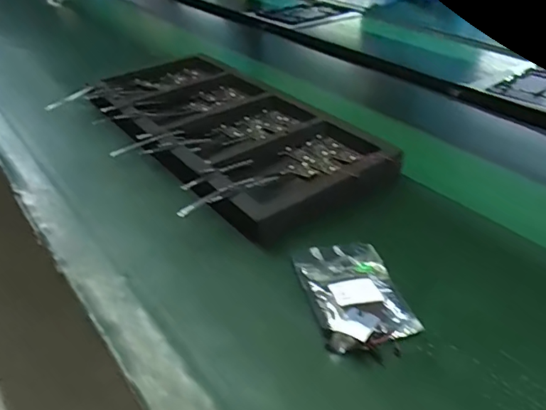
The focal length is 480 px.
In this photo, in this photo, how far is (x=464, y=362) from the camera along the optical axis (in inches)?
14.73

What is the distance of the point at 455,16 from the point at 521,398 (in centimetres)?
182.7

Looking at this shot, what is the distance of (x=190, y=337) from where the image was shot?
1.278 feet

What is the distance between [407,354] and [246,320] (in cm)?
13.2

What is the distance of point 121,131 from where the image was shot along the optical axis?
0.72 metres

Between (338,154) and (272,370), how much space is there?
13.28 inches

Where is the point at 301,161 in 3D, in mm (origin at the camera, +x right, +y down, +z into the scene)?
(36, -56, 618)

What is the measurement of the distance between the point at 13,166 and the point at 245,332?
0.44 meters

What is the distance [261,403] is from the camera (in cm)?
34.9

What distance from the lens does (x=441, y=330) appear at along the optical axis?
398 mm

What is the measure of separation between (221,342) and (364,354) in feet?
0.37

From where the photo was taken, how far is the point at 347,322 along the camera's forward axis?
1.281ft

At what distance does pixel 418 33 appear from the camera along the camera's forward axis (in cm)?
189.0

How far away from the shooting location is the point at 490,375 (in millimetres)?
365

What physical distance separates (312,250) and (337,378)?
0.14m

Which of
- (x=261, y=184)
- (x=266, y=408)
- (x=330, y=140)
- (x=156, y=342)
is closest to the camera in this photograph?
(x=266, y=408)

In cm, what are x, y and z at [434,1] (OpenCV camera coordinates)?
(60.5, -76.6, 181.8)

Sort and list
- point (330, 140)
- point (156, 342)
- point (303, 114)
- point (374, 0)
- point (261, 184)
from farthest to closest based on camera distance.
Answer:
point (374, 0)
point (303, 114)
point (330, 140)
point (261, 184)
point (156, 342)

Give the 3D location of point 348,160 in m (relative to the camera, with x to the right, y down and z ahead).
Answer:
(0.095, -0.056, 0.615)

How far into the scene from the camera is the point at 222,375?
0.36 meters

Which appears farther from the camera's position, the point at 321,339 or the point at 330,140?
the point at 330,140

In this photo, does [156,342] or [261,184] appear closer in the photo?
[156,342]
